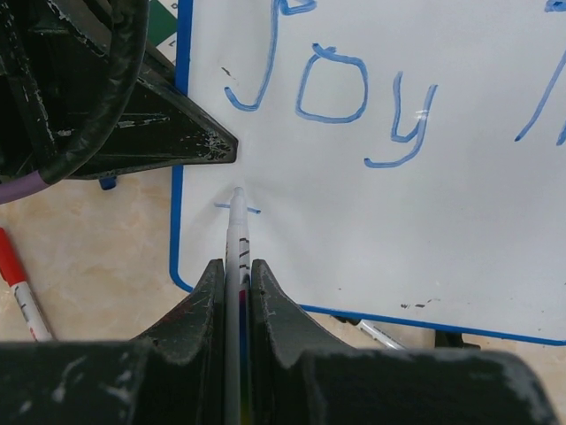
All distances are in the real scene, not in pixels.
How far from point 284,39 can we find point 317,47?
14 millimetres

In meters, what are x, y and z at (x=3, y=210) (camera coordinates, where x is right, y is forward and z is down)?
(-0.204, 0.261, -0.002)

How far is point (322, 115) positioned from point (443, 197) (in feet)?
0.268

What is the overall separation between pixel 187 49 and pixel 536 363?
340 millimetres

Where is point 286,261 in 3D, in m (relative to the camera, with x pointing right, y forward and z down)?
(0.002, 0.237, 0.030)

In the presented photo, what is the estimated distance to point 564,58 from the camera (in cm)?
16.5

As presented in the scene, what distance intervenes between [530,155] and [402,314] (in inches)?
5.15

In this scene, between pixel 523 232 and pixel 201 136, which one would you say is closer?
pixel 201 136

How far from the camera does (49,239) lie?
0.864ft

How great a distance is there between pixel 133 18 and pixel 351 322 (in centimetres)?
25.0

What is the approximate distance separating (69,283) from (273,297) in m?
0.220

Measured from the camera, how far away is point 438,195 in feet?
0.682

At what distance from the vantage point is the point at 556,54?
164mm

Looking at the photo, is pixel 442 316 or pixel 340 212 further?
pixel 442 316

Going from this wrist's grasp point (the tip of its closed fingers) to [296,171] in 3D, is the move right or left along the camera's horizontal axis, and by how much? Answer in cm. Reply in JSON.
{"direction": "right", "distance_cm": 2.3}

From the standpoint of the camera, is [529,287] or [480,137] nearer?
[480,137]

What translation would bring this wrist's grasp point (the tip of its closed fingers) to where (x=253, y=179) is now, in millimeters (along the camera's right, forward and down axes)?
(0, 51, -39)

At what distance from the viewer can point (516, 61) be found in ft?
0.543

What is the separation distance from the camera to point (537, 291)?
0.844 feet

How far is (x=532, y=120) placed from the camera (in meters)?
0.182

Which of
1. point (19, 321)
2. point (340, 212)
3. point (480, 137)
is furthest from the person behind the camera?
point (19, 321)

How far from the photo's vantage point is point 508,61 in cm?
16.5

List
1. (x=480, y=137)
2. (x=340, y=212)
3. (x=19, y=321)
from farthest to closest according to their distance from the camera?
(x=19, y=321)
(x=340, y=212)
(x=480, y=137)

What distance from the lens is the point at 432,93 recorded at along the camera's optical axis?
173mm

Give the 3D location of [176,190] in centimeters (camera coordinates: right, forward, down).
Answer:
(-5.8, 20.5, -1.2)

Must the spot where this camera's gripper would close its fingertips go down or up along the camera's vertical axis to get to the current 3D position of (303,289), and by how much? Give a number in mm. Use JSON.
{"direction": "down", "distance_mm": 29}

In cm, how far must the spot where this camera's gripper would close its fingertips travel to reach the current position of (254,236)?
7.6
